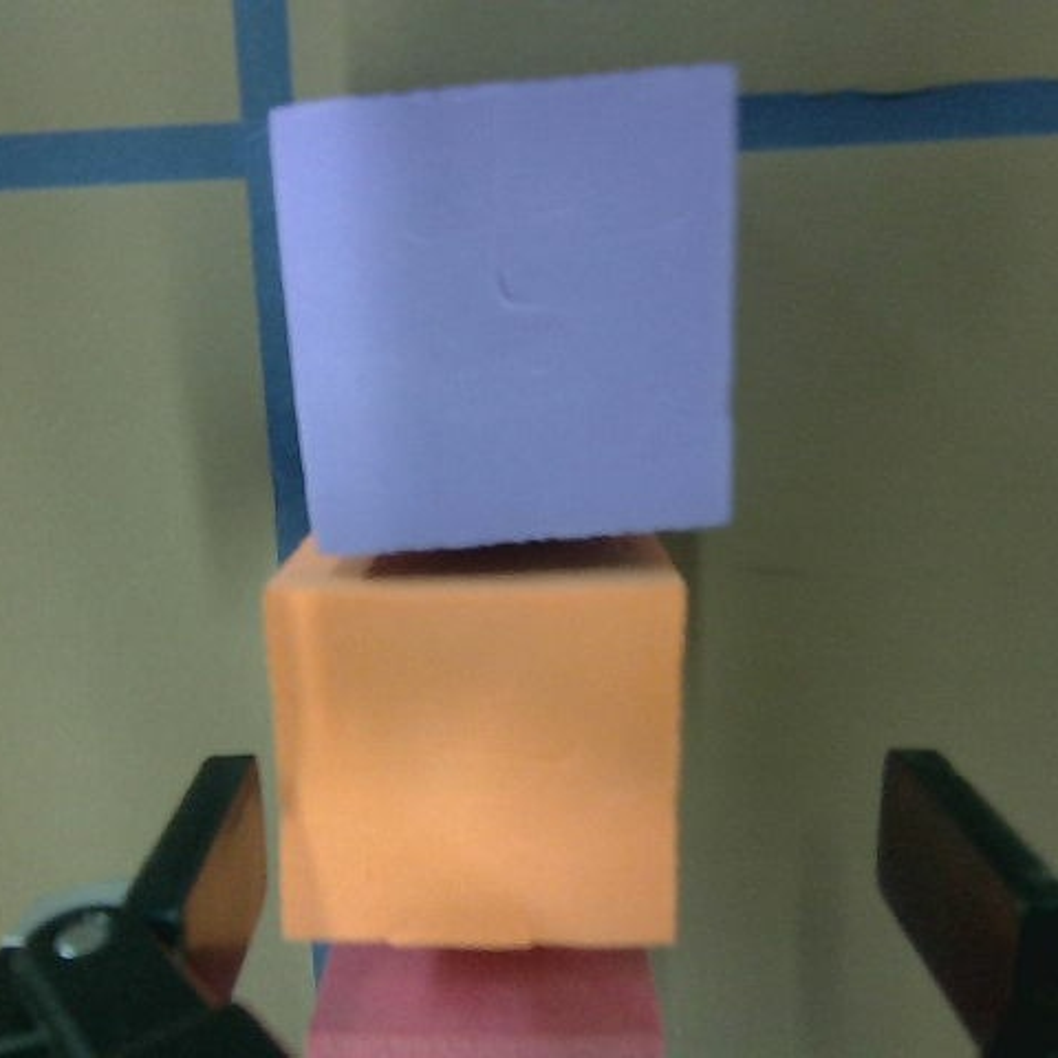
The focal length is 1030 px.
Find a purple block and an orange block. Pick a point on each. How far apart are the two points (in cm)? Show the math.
Purple block: pixel (510, 252), depth ≈ 10.8 cm
Orange block: pixel (474, 721), depth ≈ 12.2 cm
Offset in the image plane ≈ 5.2 cm
Depth offset = 12.2 - 10.8 = 1.4 cm
Distance = √(offset in the image plane² + depth offset²) = √(5.2² + 1.4²) = 5.4 cm
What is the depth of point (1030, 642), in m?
0.183
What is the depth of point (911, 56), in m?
0.161
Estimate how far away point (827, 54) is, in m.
0.161
